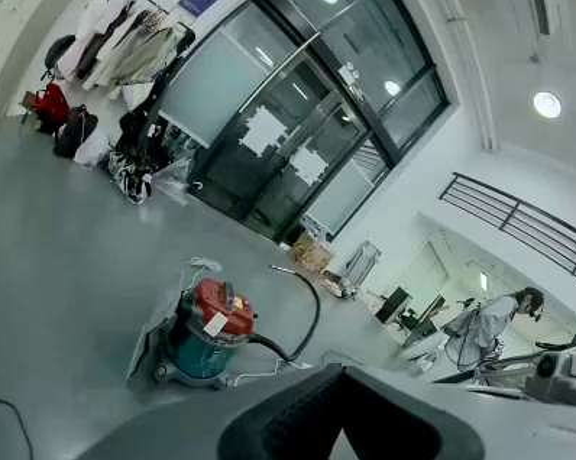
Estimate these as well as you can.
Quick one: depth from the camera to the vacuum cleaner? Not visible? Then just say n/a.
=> 74 centimeters
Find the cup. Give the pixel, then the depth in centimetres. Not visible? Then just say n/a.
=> n/a
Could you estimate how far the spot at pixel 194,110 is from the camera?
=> 269 centimeters
